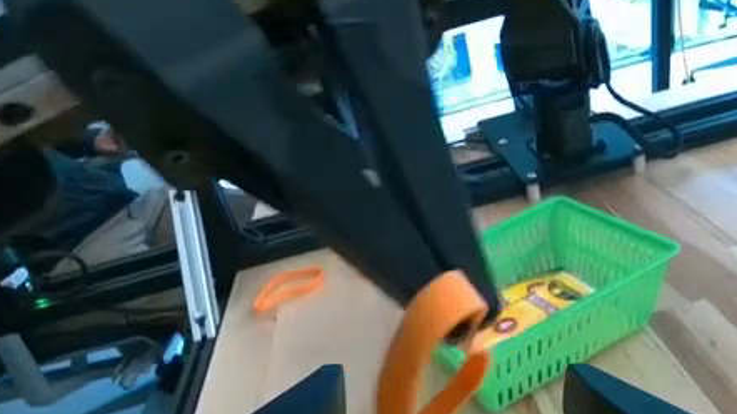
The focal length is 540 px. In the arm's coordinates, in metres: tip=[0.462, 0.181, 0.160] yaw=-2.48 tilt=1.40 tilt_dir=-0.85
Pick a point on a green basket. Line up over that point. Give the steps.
Green basket: pixel (561, 237)
Going straight down, the gripper lands at: (466, 380)
Gap right in the picture: about 0.063 m
Gap up in the picture: about 0.282 m
Picture right, in the arm's axes = (cos(yaw), sin(yaw)) = (cos(-2.48), sin(-2.48)) = (-0.789, -0.614)
Picture up, in the arm's axes = (-sin(yaw), cos(yaw)) = (0.614, -0.789)
Move = gap right * picture right + gap up * picture up = 0.063 * (-0.789, -0.614) + 0.282 * (0.614, -0.789) = (0.123, -0.261) m
New position = tip + move = (0.462, 0.181) + (0.123, -0.261) = (0.585, -0.080) m
Distance to move = sqrt(0.123^2 + (-0.261)^2) = 0.289 m
Already lined up (within 0.02 m)? 0.289 >= 0.02, so no
